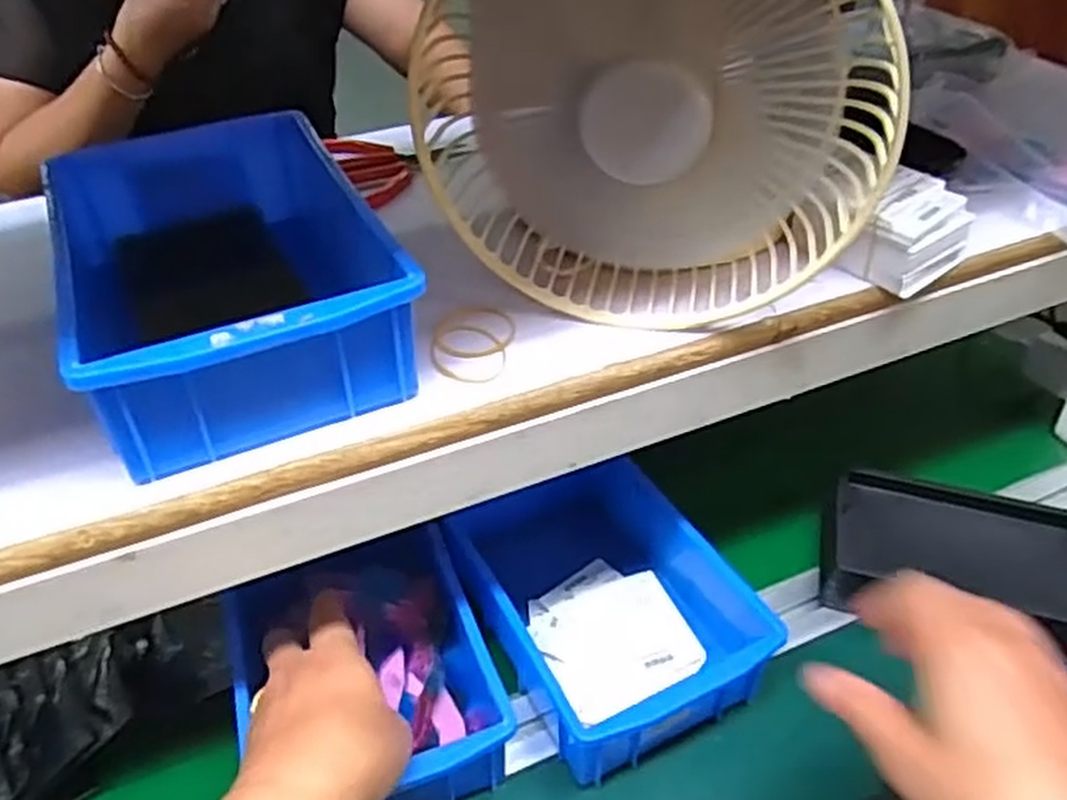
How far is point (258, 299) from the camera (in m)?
0.365
